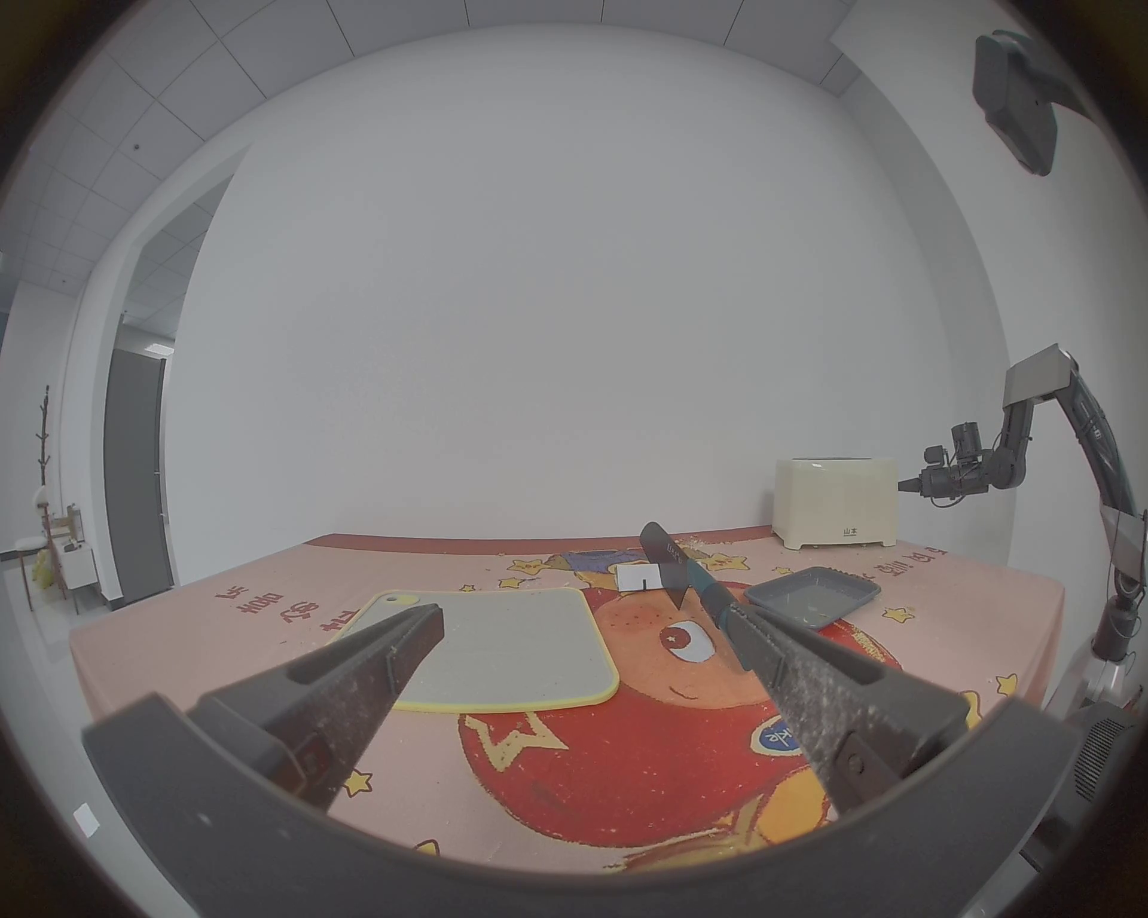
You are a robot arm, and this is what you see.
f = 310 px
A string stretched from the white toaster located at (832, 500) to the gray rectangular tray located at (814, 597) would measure 25 cm.
